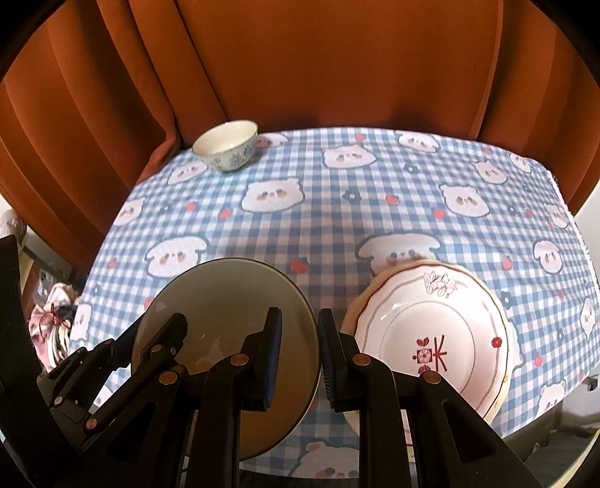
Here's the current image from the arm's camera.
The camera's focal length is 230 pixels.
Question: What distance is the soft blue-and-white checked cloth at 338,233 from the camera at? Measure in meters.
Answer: Approximately 0.301 m.

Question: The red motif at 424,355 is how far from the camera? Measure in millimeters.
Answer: It's 185 mm away.

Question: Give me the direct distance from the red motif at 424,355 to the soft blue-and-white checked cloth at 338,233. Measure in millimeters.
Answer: I get 185 mm.

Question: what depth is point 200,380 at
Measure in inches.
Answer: I'd say 2.7 in.

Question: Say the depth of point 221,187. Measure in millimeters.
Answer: I'd say 382 mm.

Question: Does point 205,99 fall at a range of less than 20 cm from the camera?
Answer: no

